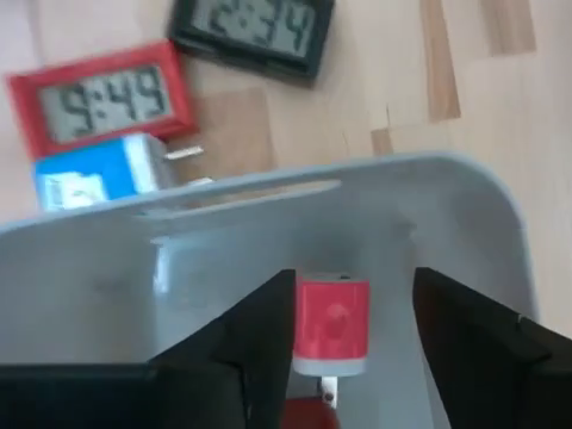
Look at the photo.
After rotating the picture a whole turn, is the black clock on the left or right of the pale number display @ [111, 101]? right
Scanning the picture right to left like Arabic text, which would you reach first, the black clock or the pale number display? the black clock
